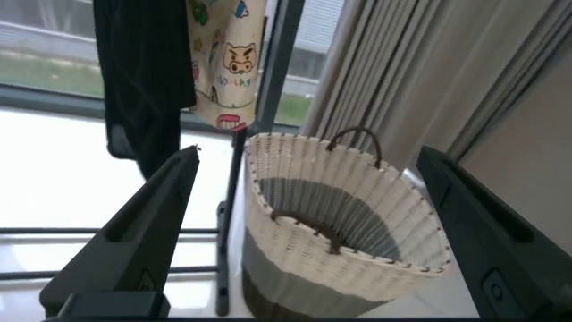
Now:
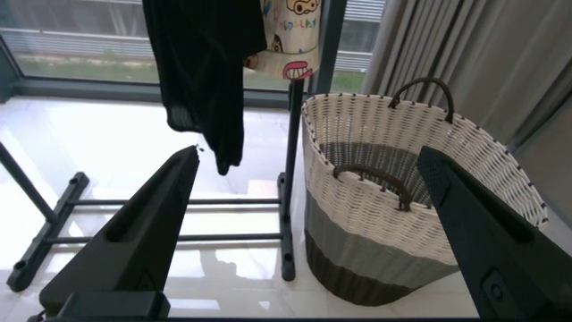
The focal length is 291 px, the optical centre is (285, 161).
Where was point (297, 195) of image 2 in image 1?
[235, 226]
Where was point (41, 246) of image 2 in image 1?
out of view
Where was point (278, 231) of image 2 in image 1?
[214, 263]
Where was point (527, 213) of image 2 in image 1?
[434, 254]
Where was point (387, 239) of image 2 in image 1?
[319, 278]
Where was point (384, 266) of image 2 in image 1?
[316, 303]
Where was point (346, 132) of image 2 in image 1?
[286, 169]
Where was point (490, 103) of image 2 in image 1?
[413, 145]
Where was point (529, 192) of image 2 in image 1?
[437, 236]
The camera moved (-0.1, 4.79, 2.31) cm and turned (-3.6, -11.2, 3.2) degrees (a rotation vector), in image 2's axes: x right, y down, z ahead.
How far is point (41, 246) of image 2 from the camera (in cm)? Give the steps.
In image 1: out of view, so can't triangulate
Depth ≈ 86.2 cm
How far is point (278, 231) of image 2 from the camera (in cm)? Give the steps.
In image 1: (214, 263)
Lens distortion: small
With the camera's turn undone = (214, 263) rotated by (3.6, 11.2, -3.2) degrees = (278, 243)
Shift in y = 243 - 231 = 12 px
Pixels from centre = 243 - 161 = 82 px
Depth = (focal length · move down - pixels from centre · move ahead) / shift = (291 · 4.79 - 82 · 2.31) / 12 = (1393.89 - 189.42) / 12 = 1204.47 / 12 = 100.4 cm
